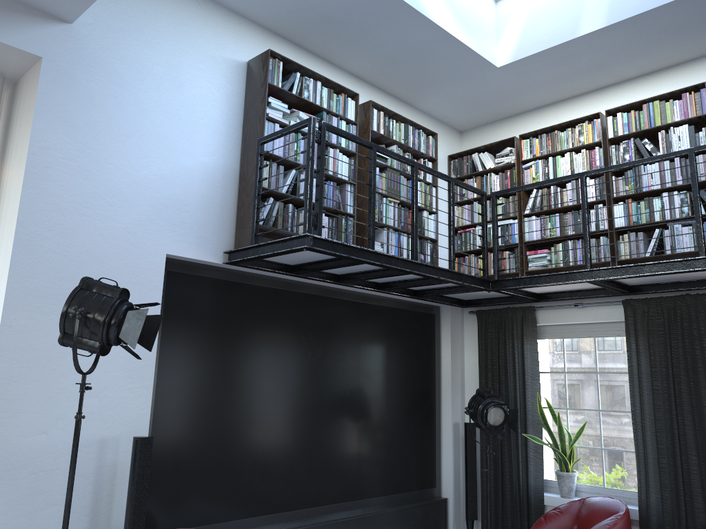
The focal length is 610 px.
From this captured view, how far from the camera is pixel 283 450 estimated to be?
4.89m

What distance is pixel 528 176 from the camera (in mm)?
6232

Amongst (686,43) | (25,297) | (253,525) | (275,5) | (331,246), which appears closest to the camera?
(25,297)

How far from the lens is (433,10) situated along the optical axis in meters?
5.10

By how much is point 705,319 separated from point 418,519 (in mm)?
3136

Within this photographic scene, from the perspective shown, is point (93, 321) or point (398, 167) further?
point (398, 167)

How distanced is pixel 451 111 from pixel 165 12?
332cm

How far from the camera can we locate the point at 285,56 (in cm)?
537

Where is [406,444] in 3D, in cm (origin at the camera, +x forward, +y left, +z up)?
(596, -52, -200)

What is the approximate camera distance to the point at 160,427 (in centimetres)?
418

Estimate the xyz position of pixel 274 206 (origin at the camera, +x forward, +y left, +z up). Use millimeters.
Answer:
(4712, 604, 260)

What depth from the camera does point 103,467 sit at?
376 centimetres

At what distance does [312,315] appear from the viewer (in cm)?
533

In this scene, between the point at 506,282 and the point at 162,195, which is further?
the point at 506,282

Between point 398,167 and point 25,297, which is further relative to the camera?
point 398,167

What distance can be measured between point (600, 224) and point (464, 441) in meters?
2.67

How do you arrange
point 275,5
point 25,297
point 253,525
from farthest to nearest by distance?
point 275,5, point 253,525, point 25,297

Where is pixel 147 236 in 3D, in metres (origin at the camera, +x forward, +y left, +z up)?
(4.19, 1.41, 0.02)

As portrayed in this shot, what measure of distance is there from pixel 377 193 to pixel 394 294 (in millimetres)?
1025

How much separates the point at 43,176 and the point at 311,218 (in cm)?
167

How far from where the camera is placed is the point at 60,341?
3.14m

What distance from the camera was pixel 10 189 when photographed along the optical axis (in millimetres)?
3810

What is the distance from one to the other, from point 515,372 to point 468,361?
64cm
